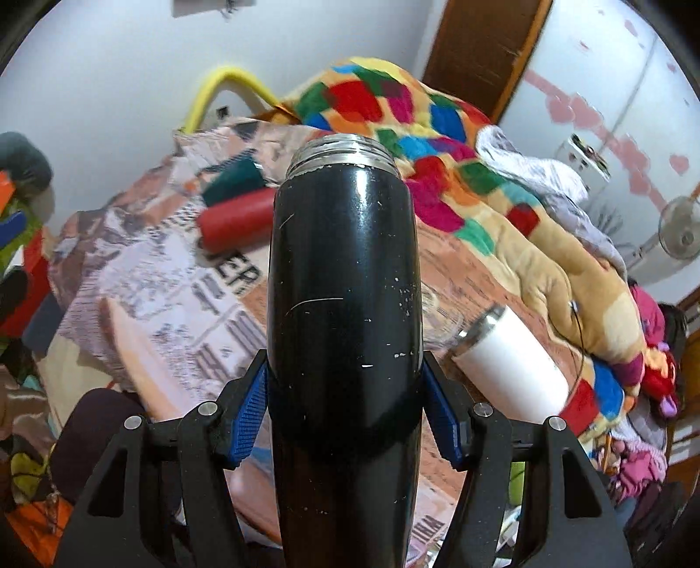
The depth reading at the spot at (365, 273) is nine centimetres.
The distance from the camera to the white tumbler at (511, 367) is twenty-one centimetres.
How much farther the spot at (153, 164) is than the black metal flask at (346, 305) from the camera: eighty-eight centimetres.
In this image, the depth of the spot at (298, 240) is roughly nine centimetres.
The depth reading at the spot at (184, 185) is forty-seven centimetres.
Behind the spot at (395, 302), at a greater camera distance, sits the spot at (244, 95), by one hundred one centimetres.
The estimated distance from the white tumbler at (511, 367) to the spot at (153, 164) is one hundred forty-six centimetres.
